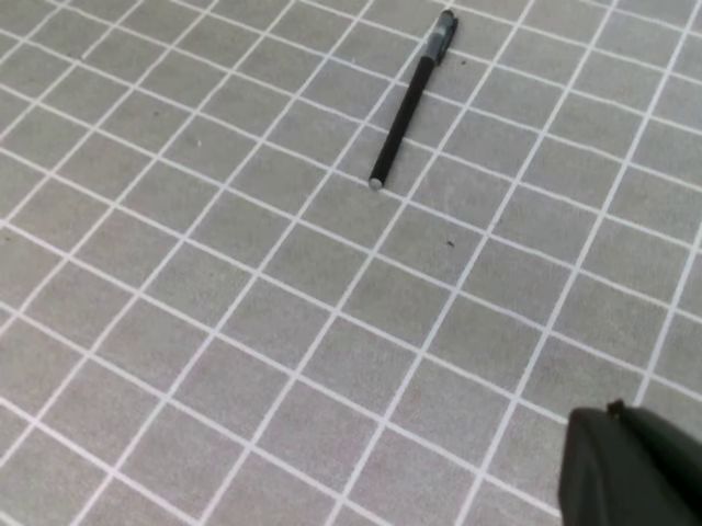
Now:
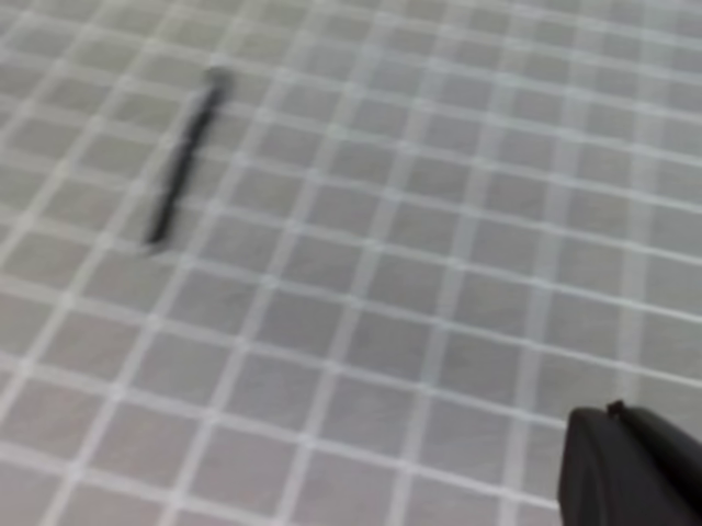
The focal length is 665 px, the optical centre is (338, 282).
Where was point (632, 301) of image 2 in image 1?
out of view
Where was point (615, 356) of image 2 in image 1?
out of view
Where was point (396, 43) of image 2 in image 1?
out of view
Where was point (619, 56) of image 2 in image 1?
out of view
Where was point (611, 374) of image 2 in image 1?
out of view
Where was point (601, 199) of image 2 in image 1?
out of view
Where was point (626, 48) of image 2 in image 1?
out of view
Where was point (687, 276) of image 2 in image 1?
out of view
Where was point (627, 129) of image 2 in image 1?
out of view
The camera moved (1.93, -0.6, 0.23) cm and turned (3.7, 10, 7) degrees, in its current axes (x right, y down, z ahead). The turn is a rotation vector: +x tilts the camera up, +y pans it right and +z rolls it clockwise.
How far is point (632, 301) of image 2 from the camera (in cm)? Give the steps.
In image 1: out of view, so can't triangulate
Depth ≈ 31.8 cm
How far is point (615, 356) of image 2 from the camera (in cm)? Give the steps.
In image 1: out of view, so can't triangulate
Depth ≈ 30.2 cm
